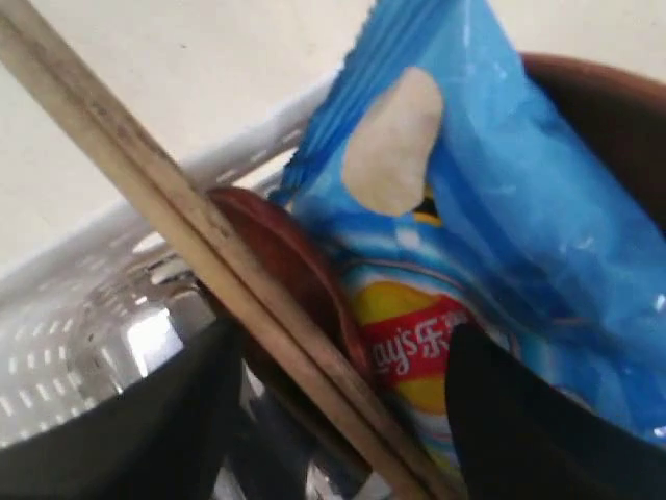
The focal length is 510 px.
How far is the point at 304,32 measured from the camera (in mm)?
211

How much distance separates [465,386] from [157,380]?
6.0 centimetres

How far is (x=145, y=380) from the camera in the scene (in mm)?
86

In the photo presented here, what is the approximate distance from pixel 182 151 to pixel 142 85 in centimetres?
3.1

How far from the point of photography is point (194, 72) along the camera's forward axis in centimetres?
20.6

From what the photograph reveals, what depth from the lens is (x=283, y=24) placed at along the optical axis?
0.210 m

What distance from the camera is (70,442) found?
6.5 cm

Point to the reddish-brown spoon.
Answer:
(296, 282)

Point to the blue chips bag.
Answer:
(500,208)

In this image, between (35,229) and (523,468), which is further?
(35,229)

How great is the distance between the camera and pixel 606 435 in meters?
0.073

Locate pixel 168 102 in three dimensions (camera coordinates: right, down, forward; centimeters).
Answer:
(-6.5, -5.1, 20.4)

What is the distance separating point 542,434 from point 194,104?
0.176 meters

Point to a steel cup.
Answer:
[116, 333]

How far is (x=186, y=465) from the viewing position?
0.269 feet

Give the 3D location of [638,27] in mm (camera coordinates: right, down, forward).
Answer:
(132, -87, 222)

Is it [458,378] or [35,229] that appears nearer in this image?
[458,378]

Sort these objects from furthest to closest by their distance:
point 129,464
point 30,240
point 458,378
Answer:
point 30,240
point 458,378
point 129,464

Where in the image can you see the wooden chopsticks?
(219, 270)

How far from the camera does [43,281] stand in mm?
193
